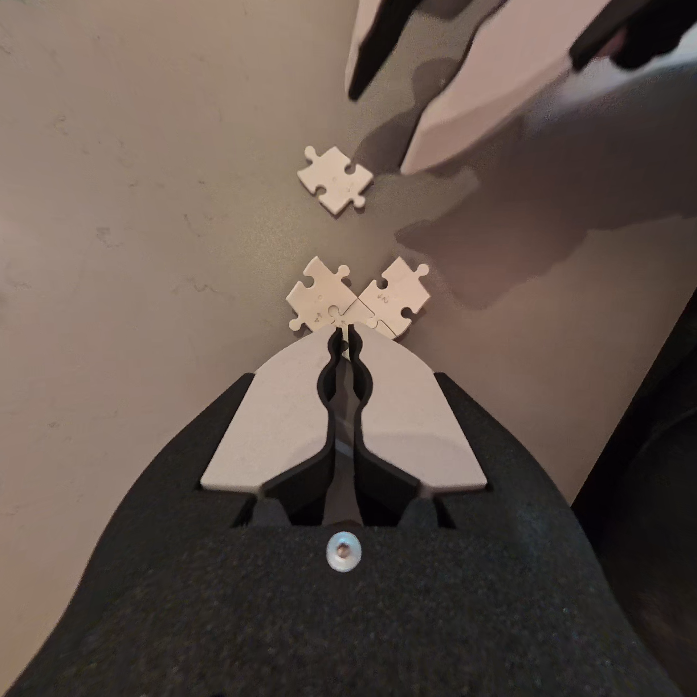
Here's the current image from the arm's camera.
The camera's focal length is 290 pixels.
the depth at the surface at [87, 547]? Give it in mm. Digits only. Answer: 137
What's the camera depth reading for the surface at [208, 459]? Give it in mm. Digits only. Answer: 68
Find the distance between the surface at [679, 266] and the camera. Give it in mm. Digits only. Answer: 163
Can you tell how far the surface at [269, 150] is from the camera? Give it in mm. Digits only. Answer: 149
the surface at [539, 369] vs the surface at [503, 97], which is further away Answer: surface at [539, 369]
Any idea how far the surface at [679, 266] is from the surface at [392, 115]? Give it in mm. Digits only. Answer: 179
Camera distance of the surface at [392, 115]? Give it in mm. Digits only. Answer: 154
